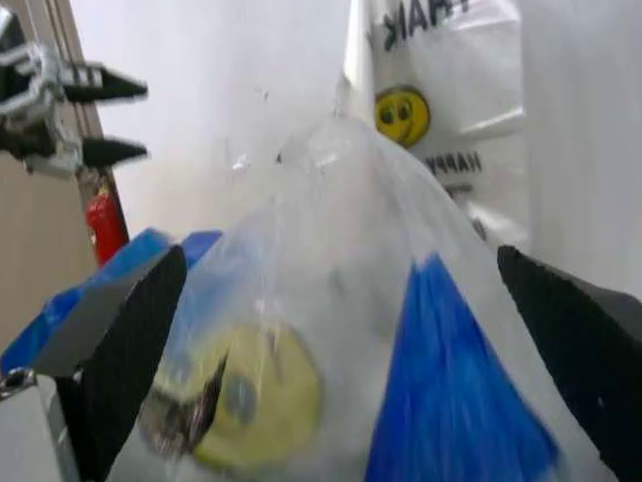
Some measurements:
Give the depth of the spot at pixel (33,200) relative to the camera. (in inches) 82.5 inches
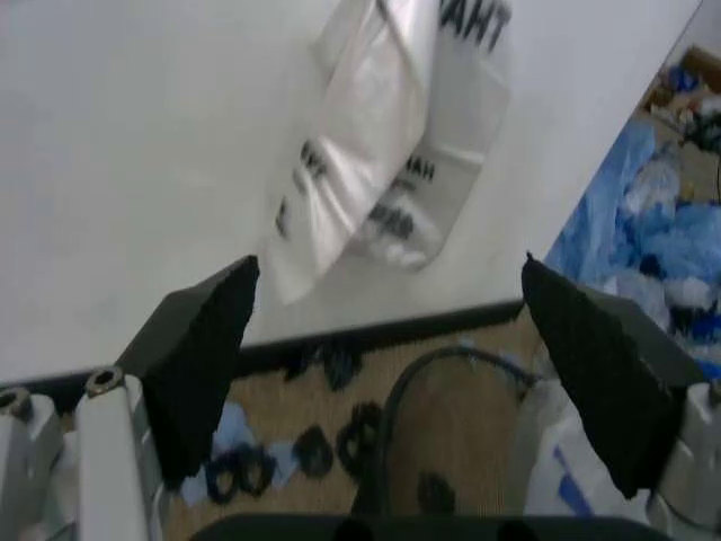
Give the depth of the wall @ (135,135) relative to the camera. (in inches) 13.3 inches
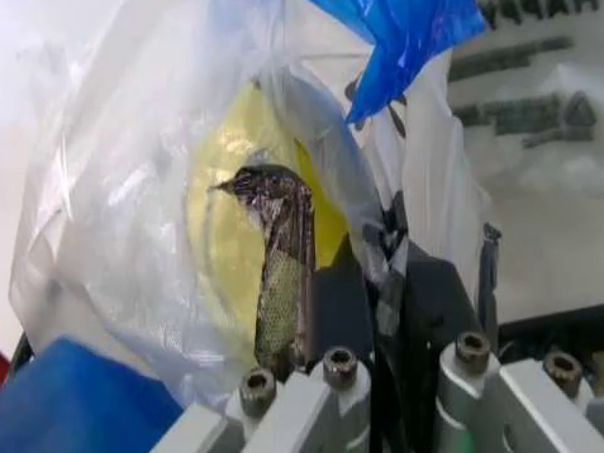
Give the depth of the spot at pixel (567,124) relative to the camera. (in inches) 11.7 inches
